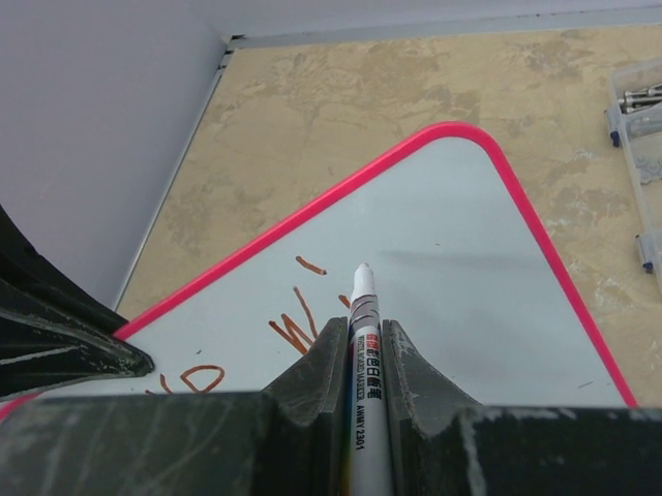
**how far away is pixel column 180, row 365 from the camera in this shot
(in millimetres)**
Roughly 256 millimetres from the viewpoint.

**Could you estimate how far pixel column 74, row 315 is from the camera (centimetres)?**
I'd estimate 24.4 centimetres.

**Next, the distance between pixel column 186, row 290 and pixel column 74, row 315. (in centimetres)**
Around 6.4 centimetres, point to point.

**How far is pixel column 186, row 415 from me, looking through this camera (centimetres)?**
It's 3.5 centimetres away.

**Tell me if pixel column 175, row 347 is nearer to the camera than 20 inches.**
Yes.

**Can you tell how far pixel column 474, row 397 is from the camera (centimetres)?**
Roughly 26.3 centimetres from the viewpoint.

